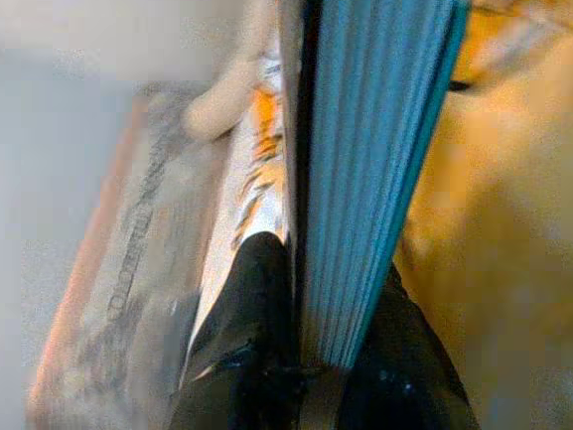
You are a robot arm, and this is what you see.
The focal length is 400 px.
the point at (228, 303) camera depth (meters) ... 0.067
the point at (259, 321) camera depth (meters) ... 0.061
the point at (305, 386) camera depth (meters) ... 0.064
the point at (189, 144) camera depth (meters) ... 0.931
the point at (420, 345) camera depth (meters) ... 0.062
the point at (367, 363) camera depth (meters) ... 0.061
